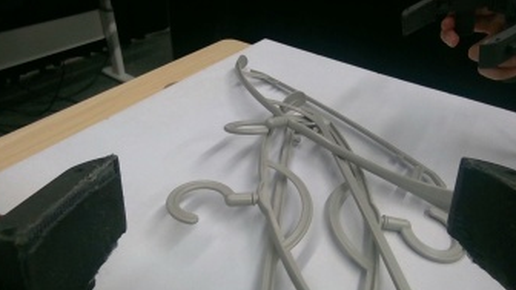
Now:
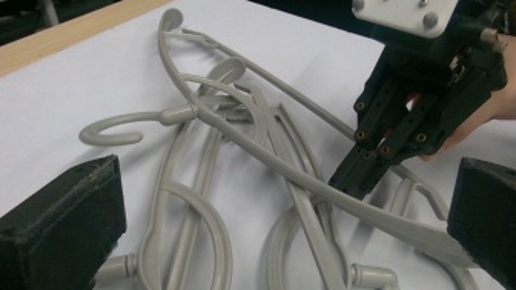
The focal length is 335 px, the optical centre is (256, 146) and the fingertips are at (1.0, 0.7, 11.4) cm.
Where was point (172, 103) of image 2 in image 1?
[256, 119]
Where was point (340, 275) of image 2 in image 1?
[375, 219]
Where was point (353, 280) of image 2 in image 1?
[382, 224]
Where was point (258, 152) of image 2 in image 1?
[328, 145]
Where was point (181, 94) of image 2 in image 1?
[269, 111]
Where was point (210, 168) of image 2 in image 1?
[288, 157]
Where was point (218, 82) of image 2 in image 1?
[290, 105]
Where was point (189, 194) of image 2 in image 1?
[280, 167]
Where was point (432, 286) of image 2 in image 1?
[434, 231]
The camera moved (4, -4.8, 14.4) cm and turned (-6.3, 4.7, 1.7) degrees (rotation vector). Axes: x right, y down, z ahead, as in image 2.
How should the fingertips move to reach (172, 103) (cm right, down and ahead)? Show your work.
Same point in image 1: (256, 119)
Lens distortion: small
Corrected for the turn = (256, 119) rotated by (6.3, -4.7, -1.7) degrees = (227, 82)
Parallax in x = 227 − 172 = 55 px
Pixels from centre = 227 − 256 = -29 px
Depth = (focal length × move right − pixels from centre × move ahead) ÷ parallax = (335 × 4 − (-29) × 14.4) ÷ 55 = (1340 − (-417.6)) ÷ 55 = 1757.6 ÷ 55 = 32.0 cm
Right of the camera = (x − centre x) × depth ÷ focal length = (172 − 256) × 32.0 ÷ 335 = -8.0 cm
Down from the camera = (y − centre y) × depth ÷ focal length = (103 − 146) × 32.0 ÷ 335 = -4.1 cm
From the fingertips = (right, down, depth) − fingertips = (-8.0, -4.1, 32.0) − (1.0, 0.7, 11.4) = (-9.0, -4.8, 20.6) cm
Would closing now pinch that exact spot? no
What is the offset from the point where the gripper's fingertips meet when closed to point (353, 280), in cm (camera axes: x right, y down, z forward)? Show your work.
Same point in image 1: (382, 224)
Lens distortion: small
Corrected for the turn = (382, 224) rotated by (6.3, -4.7, -1.7) degrees = (351, 181)
Parallax in y = 181 − 280 = -99 px
Pixels from centre = 181 − 146 = 35 px
Depth = (focal length × move down − pixels from centre × move ahead) ÷ parallax = (335 × (-4.8) − 35 × 14.4) ÷ (-99) = (-1608 − 504) ÷ (-99) = -2112 ÷ (-99) = 21.3 cm
Right of the camera = (x − centre x) × depth ÷ focal length = (353 − 256) × 21.3 ÷ 335 = 6.2 cm
Down from the camera = (y − centre y) × depth ÷ focal length = (280 − 146) × 21.3 ÷ 335 = 8.5 cm
From the fingertips = (right, down, depth) − fingertips = (6.2, 8.5, 21.3) − (1.0, 0.7, 11.4) = (5.2, 7.8, 9.9) cm
Would closing now pinch that exact spot? no
